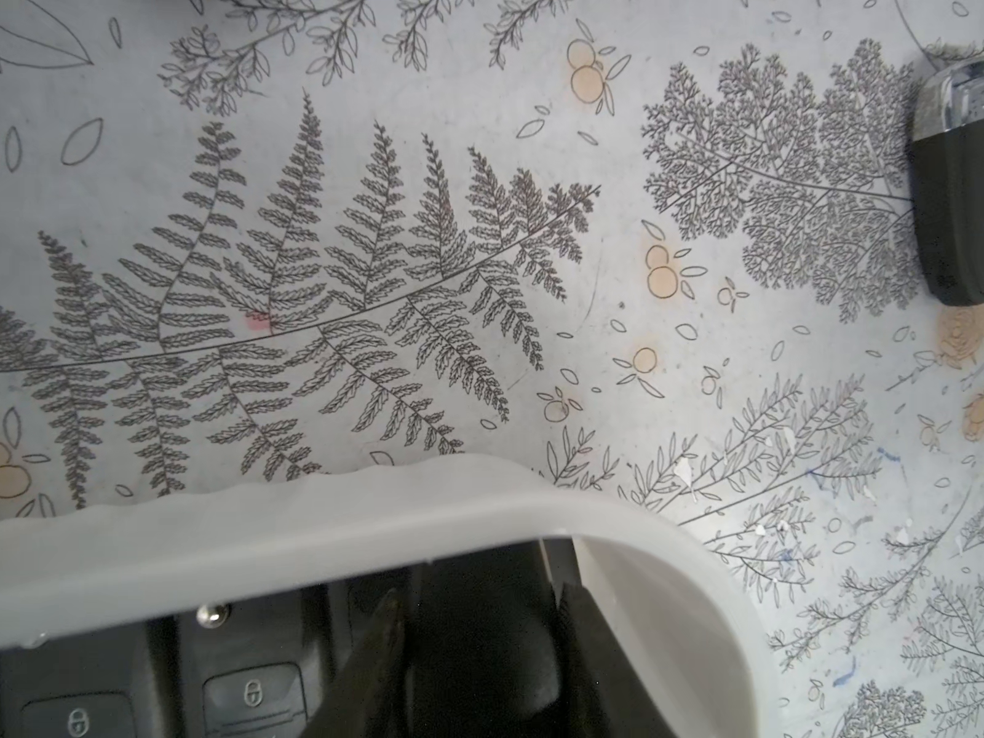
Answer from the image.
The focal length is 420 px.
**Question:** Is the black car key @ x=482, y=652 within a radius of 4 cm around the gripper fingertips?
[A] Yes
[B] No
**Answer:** A

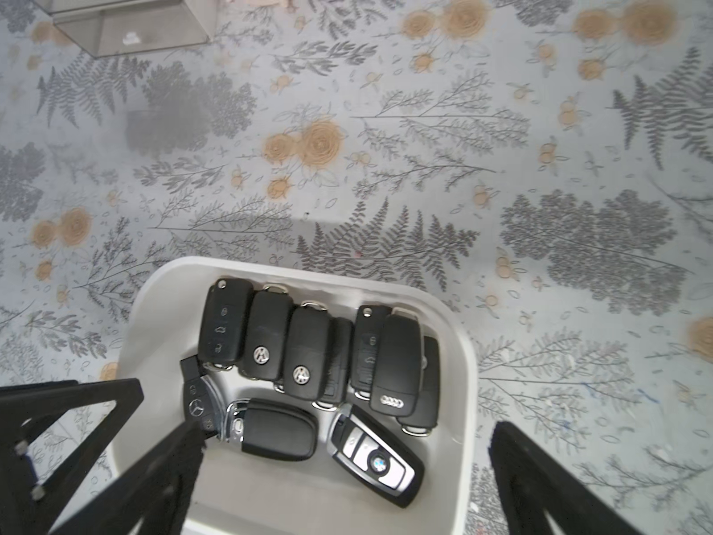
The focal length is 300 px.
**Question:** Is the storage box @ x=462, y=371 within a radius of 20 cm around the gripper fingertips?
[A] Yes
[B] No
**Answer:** A

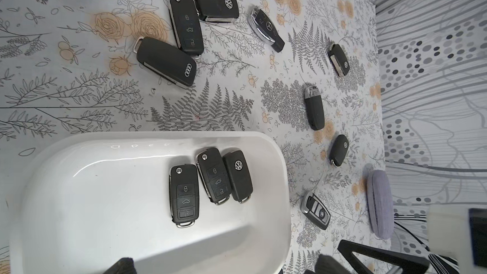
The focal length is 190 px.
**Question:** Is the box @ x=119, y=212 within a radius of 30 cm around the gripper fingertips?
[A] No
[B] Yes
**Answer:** B

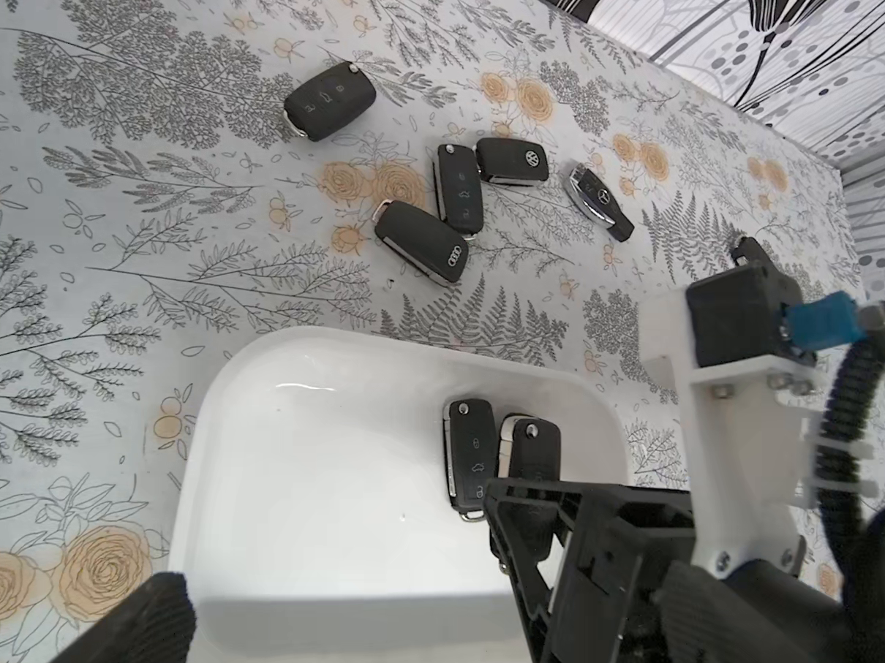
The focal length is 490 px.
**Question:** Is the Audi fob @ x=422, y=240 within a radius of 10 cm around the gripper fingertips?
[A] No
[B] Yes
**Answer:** A

